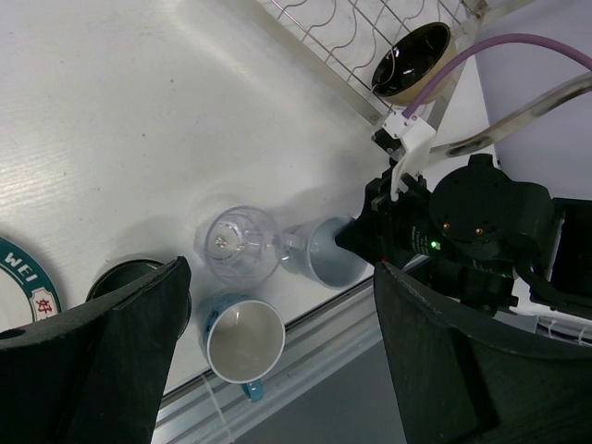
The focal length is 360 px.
Prompt: So how far away from us is the spot at pixel 225,402 in this picture?
Response: I'd say 45 centimeters.

Prompt: At what distance from the camera does the bowl seen at 412,59 appear?
Response: 48 centimeters.

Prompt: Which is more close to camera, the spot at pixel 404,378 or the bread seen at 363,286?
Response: I'd need a view that shows the bread, and this one doesn't.

Prompt: Locate a white-and-blue mug with one point.
Response: 245,339

Prompt: Work out how far the spot at pixel 67,84 is from the cup seen at 328,254.
Response: Roughly 34 centimeters in a straight line.

